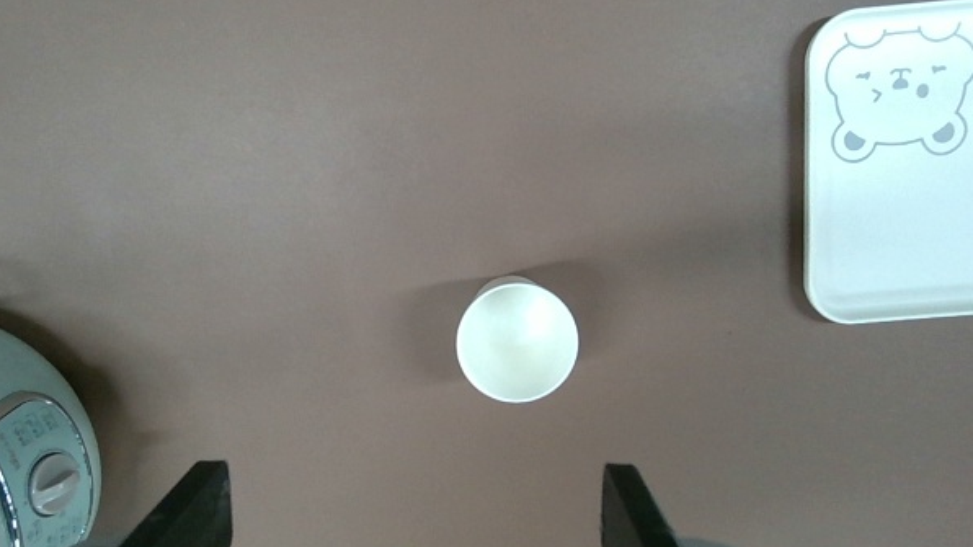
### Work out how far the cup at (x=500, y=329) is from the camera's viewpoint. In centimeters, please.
Looks like 44.8 cm.

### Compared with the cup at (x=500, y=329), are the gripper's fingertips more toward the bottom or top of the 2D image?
The gripper's fingertips are closer to the bottom edge than the cup at (x=500, y=329).

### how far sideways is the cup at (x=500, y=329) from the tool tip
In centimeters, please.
That's 4.1 cm right.

